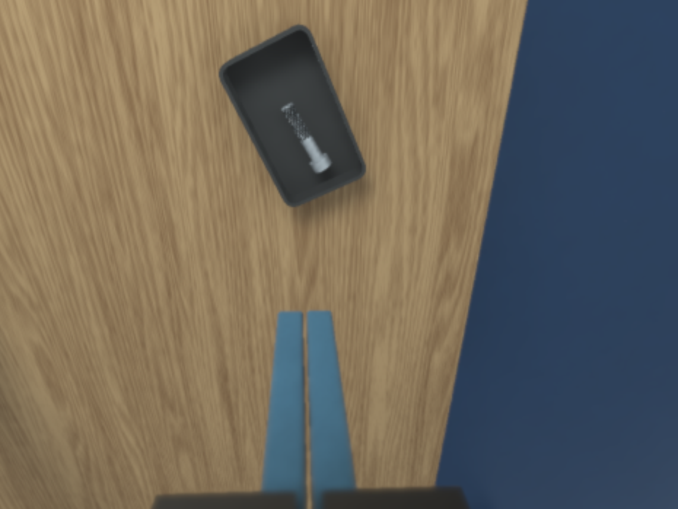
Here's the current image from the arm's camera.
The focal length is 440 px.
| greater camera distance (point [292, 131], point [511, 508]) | point [511, 508] |
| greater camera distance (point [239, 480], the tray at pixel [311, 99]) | point [239, 480] |
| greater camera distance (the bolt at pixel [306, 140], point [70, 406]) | point [70, 406] |
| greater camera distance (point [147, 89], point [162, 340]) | point [162, 340] |
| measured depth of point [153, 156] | 14 in |
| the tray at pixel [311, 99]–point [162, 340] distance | 11 in |
